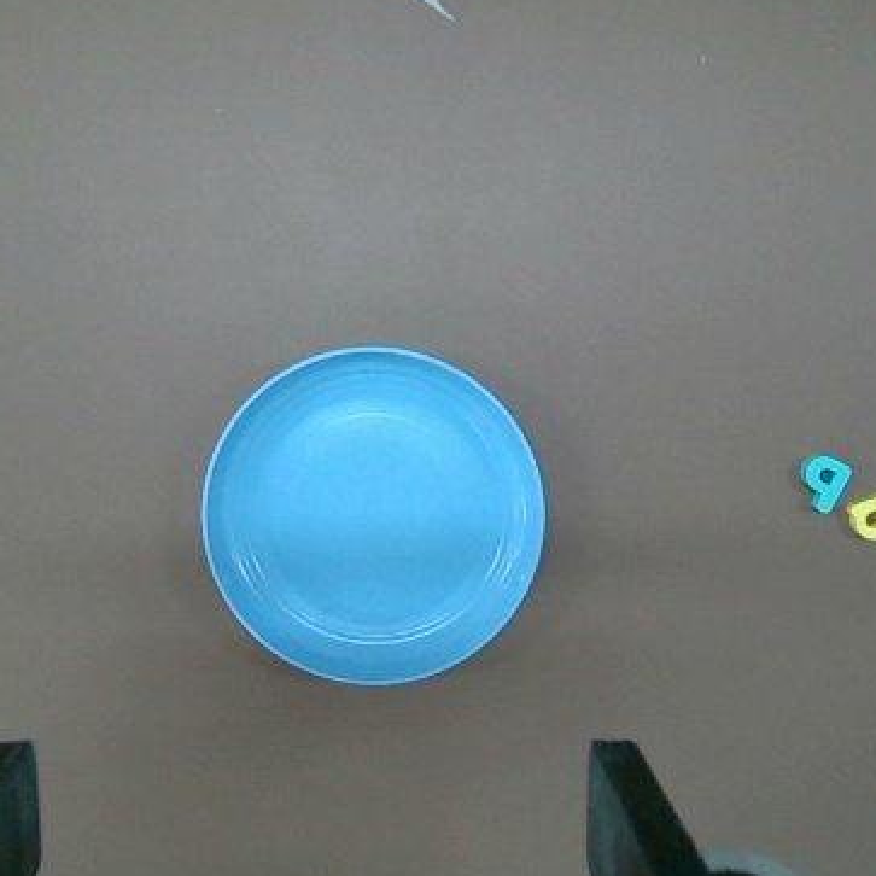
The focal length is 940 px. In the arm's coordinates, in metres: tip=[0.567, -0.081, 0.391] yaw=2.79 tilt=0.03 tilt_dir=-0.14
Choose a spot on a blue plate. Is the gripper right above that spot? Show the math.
Blue plate: at (375, 493)
Spot straight below the gripper: (376, 451)
Gap right in the image ≈ -0.001 m
Gap up in the image ≈ -0.026 m
Image right, in the arm's axes = (cos(yaw), sin(yaw)) = (cos(2.79), sin(2.79)) = (-0.939, 0.344)
Image up, in the arm's axes = (-sin(yaw), cos(yaw)) = (-0.344, -0.939)
Move = gap right × image right + gap up × image up = -0.001 × (-0.939, 0.344) + (-0.026) × (-0.344, -0.939) = (0.010, 0.024) m
New position = tip + move = (0.567, -0.081) + (0.010, 0.024) = (0.577, -0.057) m
Distance to move = √(0.010² + 0.024²) = 0.026 m
Lined up (within 0.02 m)? 0.026 ≥ 0.02, so no
